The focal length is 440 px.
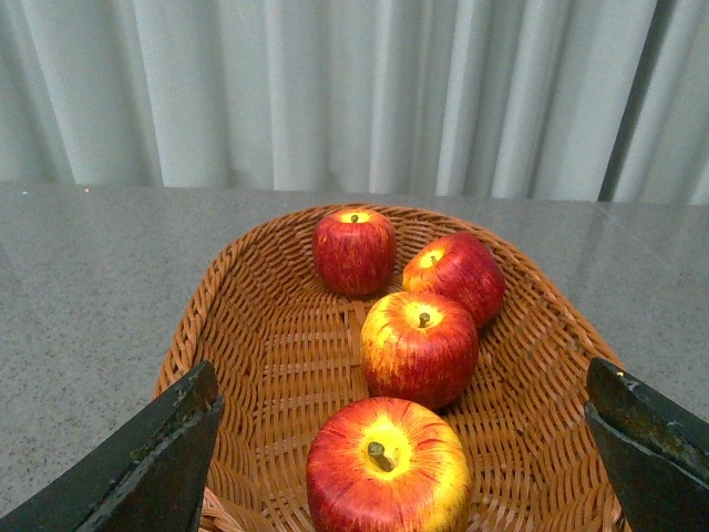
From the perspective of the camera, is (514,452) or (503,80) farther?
(503,80)

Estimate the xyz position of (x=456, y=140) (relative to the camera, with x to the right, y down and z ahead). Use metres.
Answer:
(0.145, -0.186, 0.621)

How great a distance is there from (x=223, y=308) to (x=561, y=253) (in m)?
0.385

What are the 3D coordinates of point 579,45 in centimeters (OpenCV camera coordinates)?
(30.0, -30.1, 58.1)

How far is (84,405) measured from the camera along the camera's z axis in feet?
0.943

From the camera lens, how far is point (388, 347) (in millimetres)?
242

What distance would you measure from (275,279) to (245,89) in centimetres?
37.3

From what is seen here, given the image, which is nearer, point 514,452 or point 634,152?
point 514,452

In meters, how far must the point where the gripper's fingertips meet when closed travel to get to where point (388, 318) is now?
0.152

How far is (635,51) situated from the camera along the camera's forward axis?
55.0 cm

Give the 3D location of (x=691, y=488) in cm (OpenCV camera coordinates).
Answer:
(5.4, 3.5, 7.1)

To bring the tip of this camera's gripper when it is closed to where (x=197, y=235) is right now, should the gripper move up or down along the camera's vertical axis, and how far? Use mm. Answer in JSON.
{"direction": "up", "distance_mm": 65}

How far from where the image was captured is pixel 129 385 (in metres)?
0.304

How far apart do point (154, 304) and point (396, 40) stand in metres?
0.428

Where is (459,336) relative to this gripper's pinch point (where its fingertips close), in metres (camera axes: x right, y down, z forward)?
(0.050, 0.014, 0.144)

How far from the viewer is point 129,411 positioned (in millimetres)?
284

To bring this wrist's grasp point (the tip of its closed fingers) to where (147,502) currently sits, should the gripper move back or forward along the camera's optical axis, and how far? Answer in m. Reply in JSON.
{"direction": "back", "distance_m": 0.032}

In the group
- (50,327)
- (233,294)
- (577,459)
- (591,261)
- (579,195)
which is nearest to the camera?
(577,459)

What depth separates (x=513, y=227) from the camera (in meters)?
0.564

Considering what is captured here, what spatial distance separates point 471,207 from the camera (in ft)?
2.040

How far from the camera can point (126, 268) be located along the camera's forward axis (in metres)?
0.444

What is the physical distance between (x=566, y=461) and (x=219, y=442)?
0.578 feet

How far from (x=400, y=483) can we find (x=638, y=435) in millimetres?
108

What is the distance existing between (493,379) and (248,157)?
0.518 meters

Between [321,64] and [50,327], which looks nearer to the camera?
[50,327]

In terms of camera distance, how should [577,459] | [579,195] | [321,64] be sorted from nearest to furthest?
[577,459] < [321,64] < [579,195]

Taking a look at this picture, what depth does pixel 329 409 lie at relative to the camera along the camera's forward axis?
274 millimetres
